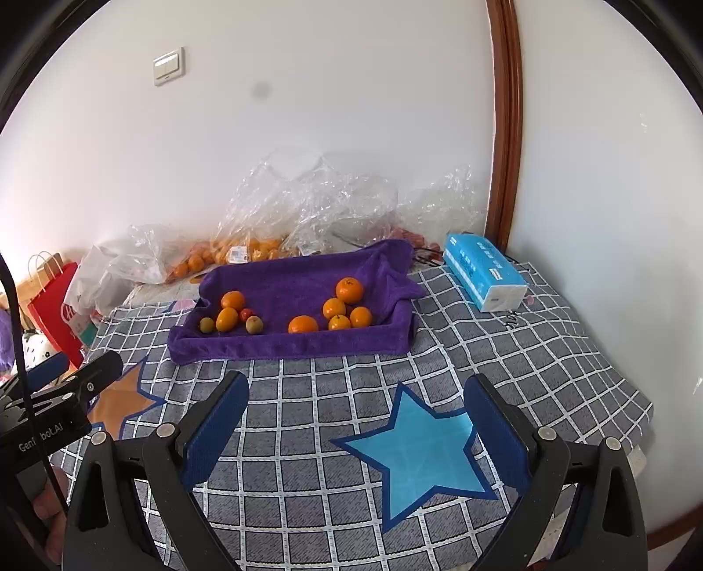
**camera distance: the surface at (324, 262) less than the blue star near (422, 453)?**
nope

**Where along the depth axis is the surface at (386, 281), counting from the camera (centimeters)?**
42.9 cm

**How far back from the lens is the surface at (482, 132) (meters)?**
0.527 m

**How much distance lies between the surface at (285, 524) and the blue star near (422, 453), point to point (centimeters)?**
15.2 cm

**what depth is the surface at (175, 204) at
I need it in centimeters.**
54.2 cm

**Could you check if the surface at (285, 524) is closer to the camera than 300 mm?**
yep

